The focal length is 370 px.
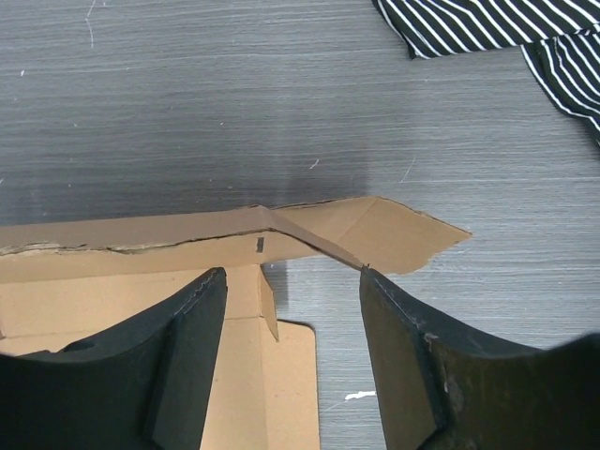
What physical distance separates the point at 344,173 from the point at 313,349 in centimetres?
18.4

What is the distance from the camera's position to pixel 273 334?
0.386 meters

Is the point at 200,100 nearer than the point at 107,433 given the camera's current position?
No

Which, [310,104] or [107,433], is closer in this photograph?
[107,433]

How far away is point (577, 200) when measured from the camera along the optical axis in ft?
1.172

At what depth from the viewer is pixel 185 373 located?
0.095 metres

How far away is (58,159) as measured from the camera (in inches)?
15.06

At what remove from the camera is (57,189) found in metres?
0.385

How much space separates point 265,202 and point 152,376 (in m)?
0.302

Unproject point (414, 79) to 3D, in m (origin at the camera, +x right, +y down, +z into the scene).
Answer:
(0.116, -0.145, 0.354)

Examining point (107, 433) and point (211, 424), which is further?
point (211, 424)

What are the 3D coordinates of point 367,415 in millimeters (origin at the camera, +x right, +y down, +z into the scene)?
(78, 200, 391)

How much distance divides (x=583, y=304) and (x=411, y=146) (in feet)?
0.776

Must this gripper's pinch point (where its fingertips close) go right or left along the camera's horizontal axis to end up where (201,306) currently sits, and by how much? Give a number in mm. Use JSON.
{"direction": "left", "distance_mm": 26}

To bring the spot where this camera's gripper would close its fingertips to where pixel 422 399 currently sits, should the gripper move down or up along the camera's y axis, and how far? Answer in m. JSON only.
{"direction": "down", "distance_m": 0.017}

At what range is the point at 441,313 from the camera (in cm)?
9.6

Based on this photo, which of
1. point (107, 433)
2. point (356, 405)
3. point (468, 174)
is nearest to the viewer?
point (107, 433)

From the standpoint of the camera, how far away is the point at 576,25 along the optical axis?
323mm

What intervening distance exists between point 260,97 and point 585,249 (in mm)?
357

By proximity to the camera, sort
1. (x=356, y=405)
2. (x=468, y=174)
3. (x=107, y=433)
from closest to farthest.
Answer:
(x=107, y=433)
(x=468, y=174)
(x=356, y=405)

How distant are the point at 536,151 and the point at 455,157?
0.257ft

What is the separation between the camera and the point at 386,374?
0.353ft

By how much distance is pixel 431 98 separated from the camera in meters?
0.355

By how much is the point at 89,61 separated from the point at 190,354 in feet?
1.264

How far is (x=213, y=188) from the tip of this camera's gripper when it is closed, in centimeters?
24.7

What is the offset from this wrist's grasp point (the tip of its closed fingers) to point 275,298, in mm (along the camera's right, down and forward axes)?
(-18, 54, 233)

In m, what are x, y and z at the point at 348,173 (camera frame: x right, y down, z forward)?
(0.053, -0.055, 0.366)
